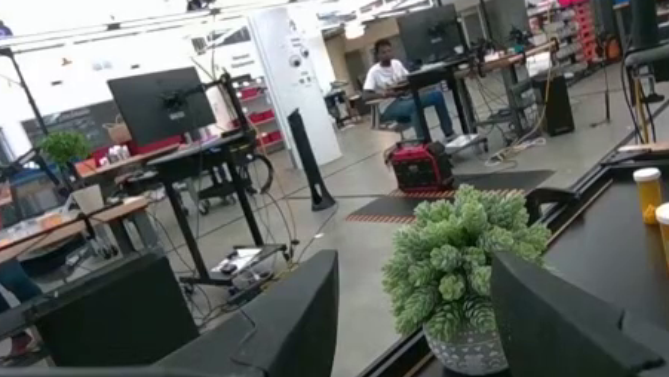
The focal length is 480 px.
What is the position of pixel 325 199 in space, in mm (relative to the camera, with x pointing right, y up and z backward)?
(-61, -86, -3741)

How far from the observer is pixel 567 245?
59.0cm

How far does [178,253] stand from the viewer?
357.0 cm

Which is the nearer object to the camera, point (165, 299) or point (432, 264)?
point (432, 264)

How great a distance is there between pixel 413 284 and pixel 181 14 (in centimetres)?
505.9

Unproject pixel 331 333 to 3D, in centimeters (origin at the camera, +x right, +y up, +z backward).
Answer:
(0.0, -2.8, -9.5)

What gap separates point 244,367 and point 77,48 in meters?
5.37

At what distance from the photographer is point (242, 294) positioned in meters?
2.80

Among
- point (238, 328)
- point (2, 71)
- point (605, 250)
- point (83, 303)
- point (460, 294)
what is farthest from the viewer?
point (2, 71)

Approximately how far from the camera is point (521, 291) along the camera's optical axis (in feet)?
0.28

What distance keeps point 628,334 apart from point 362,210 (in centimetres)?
329.0

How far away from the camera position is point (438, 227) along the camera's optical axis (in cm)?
36.2

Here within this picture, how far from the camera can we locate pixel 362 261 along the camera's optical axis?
256.9cm

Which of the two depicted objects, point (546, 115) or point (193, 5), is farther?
point (193, 5)

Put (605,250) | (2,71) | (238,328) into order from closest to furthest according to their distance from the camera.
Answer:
(238,328)
(605,250)
(2,71)

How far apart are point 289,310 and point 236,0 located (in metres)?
5.27

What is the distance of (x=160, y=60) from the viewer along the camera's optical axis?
497.3 centimetres

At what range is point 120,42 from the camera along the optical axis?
4.84 metres

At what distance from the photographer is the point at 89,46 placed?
472.6 cm

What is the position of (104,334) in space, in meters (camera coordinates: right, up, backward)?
(-1.087, -0.695, -2.367)

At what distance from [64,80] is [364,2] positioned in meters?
2.99

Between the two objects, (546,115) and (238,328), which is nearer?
(238,328)

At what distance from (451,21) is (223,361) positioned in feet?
14.18
